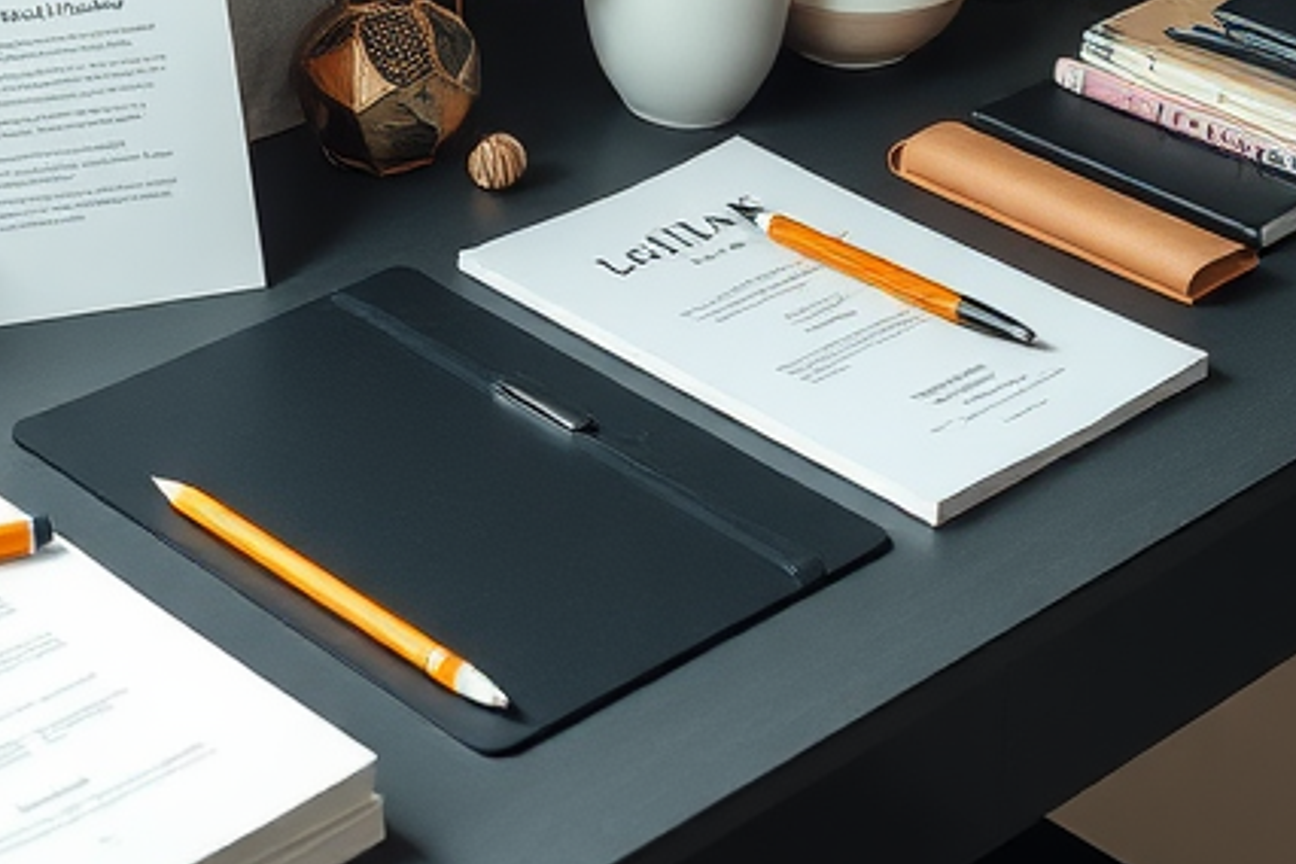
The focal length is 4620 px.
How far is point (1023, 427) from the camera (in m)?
1.818
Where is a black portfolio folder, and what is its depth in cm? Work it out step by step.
Position in the image: (463, 497)
Edge pixels: (22, 421), (844, 570)
Size in pixels = sqrt((844 - 22)^2 + (570 - 421)^2) = 835 px
Actual size ≈ 32.4 cm
Distance = focal length * actual size / size in pixels = 4620 * 32.4 / 835 = 179.3 cm
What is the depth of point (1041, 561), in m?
1.757
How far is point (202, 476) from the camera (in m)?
1.791
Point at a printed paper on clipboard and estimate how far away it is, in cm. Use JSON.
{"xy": [65, 98], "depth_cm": 190.9}
